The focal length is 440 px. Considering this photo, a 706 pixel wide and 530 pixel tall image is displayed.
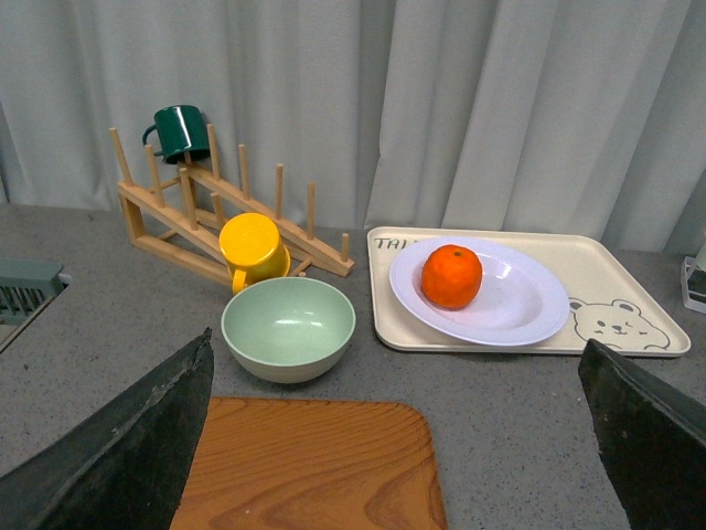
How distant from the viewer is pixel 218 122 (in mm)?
653

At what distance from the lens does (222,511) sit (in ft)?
1.072

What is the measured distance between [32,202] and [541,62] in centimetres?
82.5

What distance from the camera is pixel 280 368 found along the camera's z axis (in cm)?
39.7

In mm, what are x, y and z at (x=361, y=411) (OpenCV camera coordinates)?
(8, 131, 413)

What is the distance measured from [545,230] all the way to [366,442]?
515 mm

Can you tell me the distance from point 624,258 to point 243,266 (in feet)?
2.046

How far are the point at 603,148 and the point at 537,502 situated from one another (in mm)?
520

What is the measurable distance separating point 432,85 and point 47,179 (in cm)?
62.6

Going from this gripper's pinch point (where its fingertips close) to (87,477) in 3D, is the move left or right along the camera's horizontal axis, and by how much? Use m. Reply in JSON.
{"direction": "left", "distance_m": 0.047}

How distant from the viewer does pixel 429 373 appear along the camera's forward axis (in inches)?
18.67

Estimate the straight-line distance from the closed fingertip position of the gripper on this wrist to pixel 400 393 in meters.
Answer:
0.364

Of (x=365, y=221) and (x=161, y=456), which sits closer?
(x=161, y=456)

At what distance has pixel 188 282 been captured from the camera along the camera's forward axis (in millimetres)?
587

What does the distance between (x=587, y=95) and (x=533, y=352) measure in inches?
14.54

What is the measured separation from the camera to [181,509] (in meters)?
0.326

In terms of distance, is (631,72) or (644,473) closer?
(644,473)

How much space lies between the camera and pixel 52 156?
68.8 centimetres

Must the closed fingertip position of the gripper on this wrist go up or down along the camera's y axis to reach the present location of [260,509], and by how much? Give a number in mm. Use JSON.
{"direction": "down", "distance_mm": 161}

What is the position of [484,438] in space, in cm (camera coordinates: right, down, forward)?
(12.3, 15.5, 40.7)

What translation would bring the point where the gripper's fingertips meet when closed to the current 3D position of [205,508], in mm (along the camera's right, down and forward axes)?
(-121, 159, 226)

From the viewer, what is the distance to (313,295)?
502 mm

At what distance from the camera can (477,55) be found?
0.595 meters

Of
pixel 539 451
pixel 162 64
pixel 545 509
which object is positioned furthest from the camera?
pixel 162 64

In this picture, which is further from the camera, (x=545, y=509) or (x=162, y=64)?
(x=162, y=64)

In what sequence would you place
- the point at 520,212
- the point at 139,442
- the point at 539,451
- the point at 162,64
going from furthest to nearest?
the point at 520,212 → the point at 162,64 → the point at 539,451 → the point at 139,442

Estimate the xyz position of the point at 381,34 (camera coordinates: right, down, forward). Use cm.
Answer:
(3.8, -31.8, 58.9)
